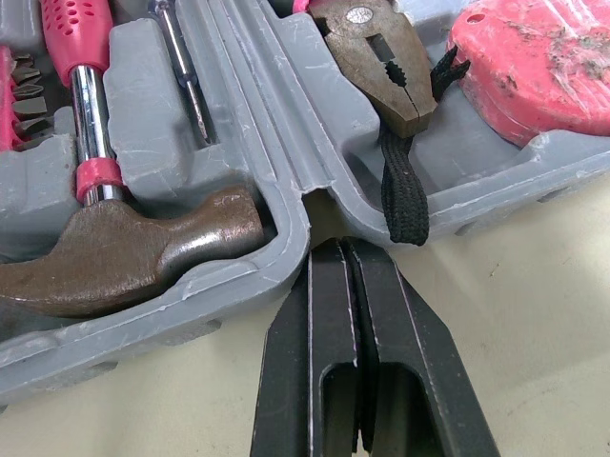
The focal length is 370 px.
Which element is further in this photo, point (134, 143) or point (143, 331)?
point (134, 143)

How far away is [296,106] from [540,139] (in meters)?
0.063

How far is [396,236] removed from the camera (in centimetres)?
7.7

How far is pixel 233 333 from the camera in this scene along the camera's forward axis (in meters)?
0.095

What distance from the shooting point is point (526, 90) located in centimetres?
9.6

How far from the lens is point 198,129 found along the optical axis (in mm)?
110

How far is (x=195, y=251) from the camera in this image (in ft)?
0.286

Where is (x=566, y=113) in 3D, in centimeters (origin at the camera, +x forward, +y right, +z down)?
(9.1, 6.5, -2.9)

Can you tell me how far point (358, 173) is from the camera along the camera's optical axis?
99 mm

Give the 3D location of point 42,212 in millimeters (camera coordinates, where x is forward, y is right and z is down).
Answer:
(98, -69, -4)

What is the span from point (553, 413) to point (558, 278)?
0.032 metres

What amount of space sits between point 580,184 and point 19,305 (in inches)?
5.47

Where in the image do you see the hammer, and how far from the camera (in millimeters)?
(133, 252), 86 millimeters

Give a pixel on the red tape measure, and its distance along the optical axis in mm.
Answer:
(533, 68), 98 mm

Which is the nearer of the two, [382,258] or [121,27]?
[382,258]

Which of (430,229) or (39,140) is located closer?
(430,229)

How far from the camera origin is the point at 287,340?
0.211 ft

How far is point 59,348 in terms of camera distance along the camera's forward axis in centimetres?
7.5

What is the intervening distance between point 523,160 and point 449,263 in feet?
0.108
